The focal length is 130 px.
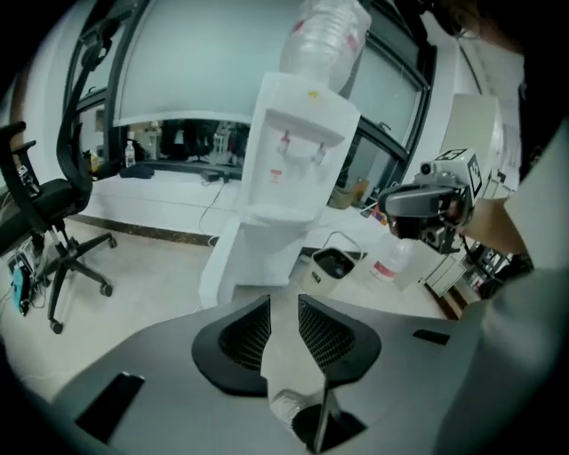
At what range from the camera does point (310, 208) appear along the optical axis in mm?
497

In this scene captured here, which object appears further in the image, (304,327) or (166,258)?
(166,258)

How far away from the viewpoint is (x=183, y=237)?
29.53 inches

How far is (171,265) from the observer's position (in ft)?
2.017

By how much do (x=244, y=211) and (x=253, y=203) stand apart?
4.0cm

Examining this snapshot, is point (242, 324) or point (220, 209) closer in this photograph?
point (242, 324)

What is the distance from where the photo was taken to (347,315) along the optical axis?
0.069m

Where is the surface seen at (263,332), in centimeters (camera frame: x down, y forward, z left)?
(8.9, 9.6, 1.7)

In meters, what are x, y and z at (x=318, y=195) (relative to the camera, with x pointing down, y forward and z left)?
(-0.115, 0.465, -0.124)

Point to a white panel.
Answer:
(232,258)

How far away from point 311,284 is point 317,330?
657 millimetres

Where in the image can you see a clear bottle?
(324, 36)

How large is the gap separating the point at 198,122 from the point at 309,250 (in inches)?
48.59

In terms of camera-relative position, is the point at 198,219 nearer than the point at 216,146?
Yes

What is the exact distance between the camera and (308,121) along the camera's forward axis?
0.306m

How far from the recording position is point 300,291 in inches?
29.02

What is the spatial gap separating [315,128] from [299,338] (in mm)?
817

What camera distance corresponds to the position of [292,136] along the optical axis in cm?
34.9

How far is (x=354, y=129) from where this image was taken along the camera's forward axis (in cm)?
33.2
